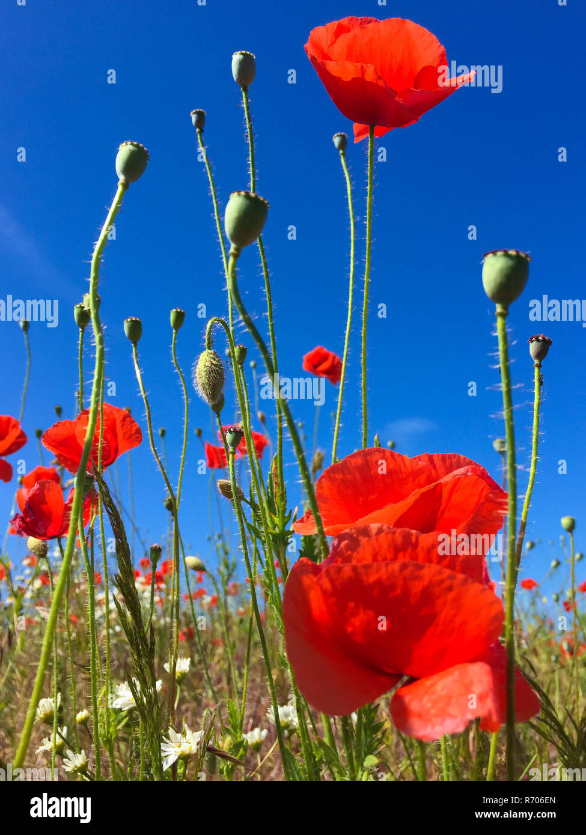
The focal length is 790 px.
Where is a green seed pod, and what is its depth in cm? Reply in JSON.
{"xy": [244, 218], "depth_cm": 19.8}
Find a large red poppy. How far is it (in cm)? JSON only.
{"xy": [399, 633], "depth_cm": 19.9}
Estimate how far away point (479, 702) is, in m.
0.174
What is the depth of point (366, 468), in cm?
26.4
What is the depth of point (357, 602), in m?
0.197
